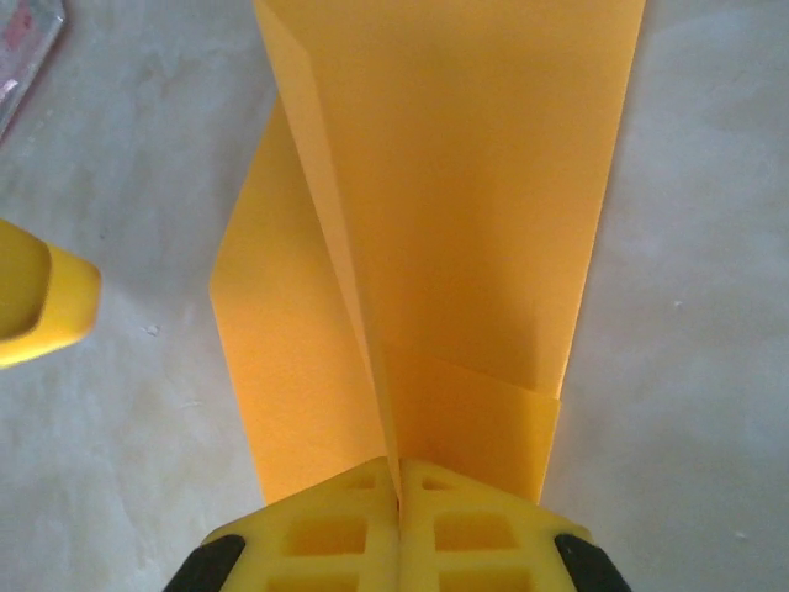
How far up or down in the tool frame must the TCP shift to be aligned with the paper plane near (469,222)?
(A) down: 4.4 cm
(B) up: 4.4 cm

B

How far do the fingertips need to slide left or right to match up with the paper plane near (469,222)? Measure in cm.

right: 1.5 cm

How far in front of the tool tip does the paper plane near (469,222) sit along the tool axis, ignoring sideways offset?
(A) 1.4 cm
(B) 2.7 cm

B

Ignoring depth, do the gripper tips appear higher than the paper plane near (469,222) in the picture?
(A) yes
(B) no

B

